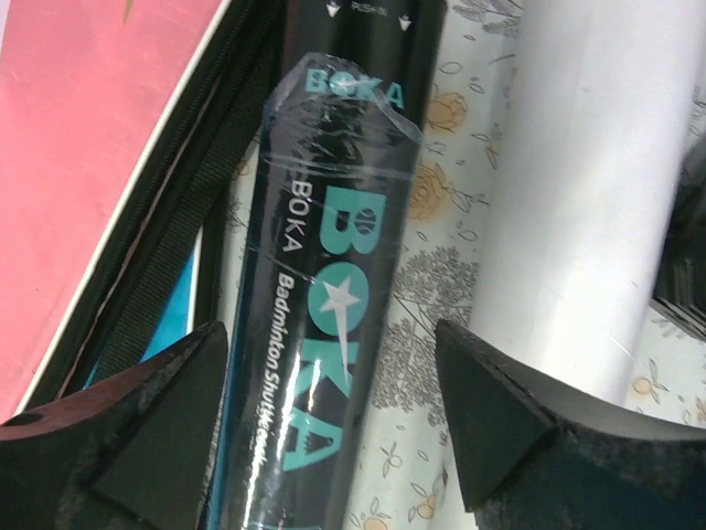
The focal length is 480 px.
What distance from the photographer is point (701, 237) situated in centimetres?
17.9

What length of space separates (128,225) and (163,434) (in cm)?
13.4

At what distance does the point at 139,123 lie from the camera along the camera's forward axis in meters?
0.20

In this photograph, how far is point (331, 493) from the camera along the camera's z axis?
7.82 inches

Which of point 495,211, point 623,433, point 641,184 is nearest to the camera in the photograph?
point 623,433

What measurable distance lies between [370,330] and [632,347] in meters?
0.10

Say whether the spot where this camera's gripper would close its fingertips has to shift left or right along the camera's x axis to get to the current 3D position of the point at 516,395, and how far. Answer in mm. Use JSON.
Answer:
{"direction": "right", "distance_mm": 37}

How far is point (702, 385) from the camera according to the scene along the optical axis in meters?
0.24

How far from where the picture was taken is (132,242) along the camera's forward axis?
0.687 ft

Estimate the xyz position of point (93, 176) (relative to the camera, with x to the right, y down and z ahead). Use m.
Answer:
(-0.111, -0.038, 0.198)

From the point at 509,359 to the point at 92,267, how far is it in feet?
0.57

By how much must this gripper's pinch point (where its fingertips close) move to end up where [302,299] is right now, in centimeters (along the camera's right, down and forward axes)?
(-1.2, -0.7, 3.1)

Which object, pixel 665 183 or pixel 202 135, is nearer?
pixel 665 183

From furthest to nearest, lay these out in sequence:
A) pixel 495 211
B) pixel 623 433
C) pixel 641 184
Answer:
pixel 495 211 > pixel 641 184 > pixel 623 433

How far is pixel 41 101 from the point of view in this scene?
19.6cm

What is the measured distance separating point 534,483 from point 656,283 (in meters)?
0.15

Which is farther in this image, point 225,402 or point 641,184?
point 225,402

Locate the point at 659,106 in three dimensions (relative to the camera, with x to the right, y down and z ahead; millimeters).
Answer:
(102, -53, 163)

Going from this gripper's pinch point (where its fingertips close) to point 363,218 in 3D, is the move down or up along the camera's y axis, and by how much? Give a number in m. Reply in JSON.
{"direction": "up", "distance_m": 0.037}

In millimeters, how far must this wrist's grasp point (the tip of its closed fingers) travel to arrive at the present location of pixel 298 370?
43

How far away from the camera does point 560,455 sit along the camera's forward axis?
0.07m

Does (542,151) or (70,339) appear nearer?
(542,151)

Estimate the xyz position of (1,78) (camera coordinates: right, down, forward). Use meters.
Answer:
(-0.151, -0.080, 0.196)

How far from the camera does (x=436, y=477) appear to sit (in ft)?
0.83

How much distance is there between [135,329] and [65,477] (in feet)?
0.59

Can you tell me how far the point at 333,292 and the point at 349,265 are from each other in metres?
0.01

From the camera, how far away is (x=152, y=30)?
19.1 cm
